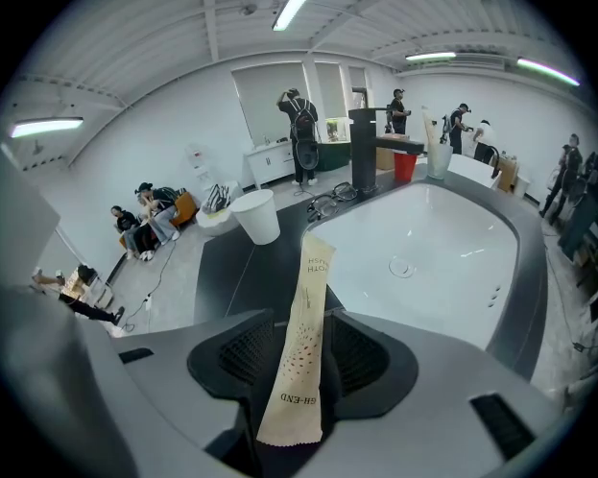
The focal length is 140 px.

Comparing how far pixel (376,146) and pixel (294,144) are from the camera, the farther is pixel (294,144).
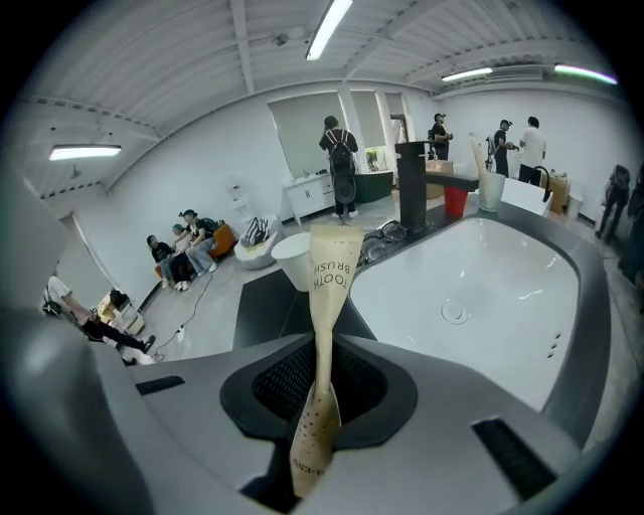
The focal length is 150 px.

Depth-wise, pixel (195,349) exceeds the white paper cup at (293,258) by 94.2 cm.
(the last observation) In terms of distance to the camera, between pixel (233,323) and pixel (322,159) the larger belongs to pixel (322,159).
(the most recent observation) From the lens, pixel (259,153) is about 242.9 cm away.
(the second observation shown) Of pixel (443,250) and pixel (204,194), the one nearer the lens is pixel (443,250).
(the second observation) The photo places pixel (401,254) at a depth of 28.0 cm.
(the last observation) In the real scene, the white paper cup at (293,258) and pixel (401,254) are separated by 20.9 cm, point to point.
